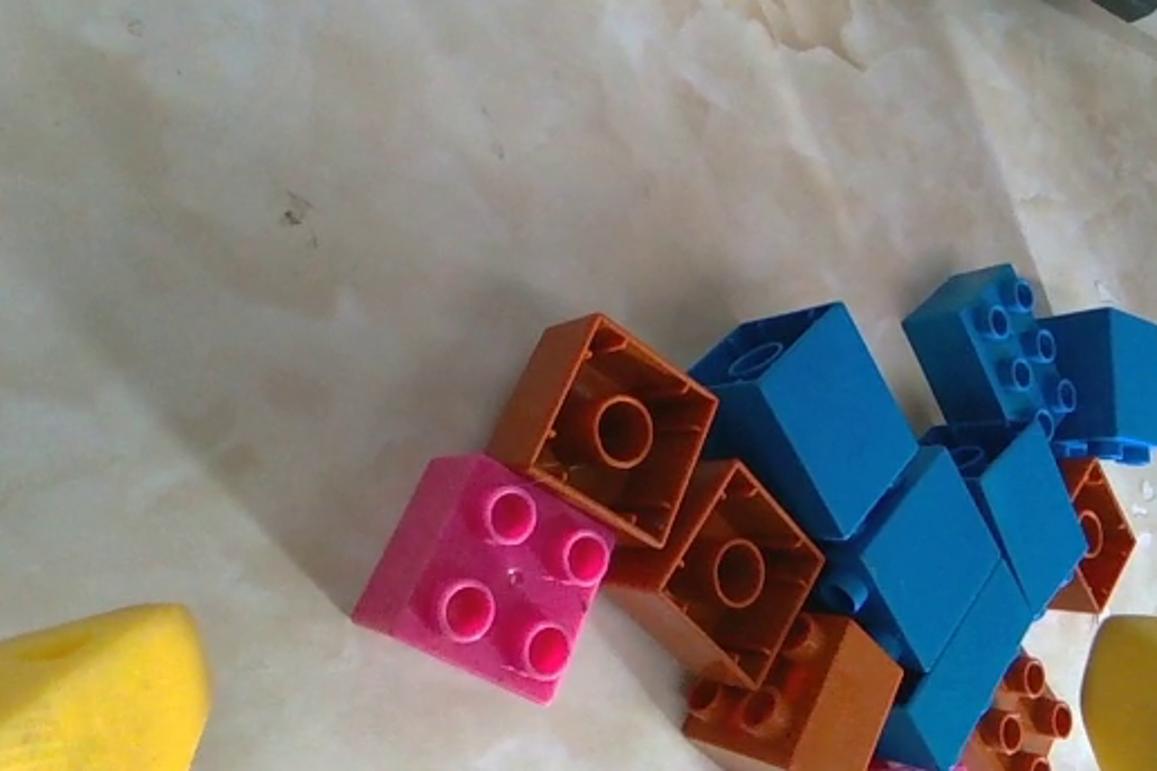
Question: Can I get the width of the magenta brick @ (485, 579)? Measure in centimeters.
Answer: 3.5

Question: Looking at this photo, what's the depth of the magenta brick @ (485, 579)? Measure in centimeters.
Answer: 14.3

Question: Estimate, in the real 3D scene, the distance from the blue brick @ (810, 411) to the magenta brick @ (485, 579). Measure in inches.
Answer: 2.8

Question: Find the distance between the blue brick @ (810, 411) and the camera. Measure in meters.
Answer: 0.175

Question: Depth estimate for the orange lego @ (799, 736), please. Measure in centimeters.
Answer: 16.1

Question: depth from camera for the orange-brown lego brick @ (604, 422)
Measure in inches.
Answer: 6.5

